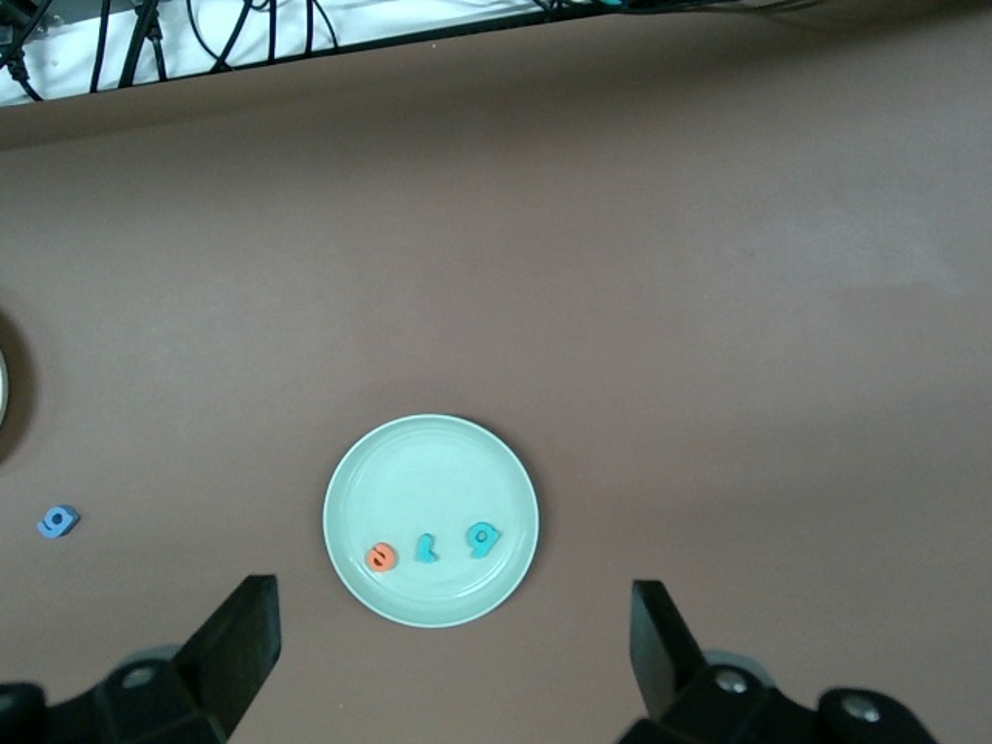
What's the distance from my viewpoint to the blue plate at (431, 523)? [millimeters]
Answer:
572 millimeters, roughly.
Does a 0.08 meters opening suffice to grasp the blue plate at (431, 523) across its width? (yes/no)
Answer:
no
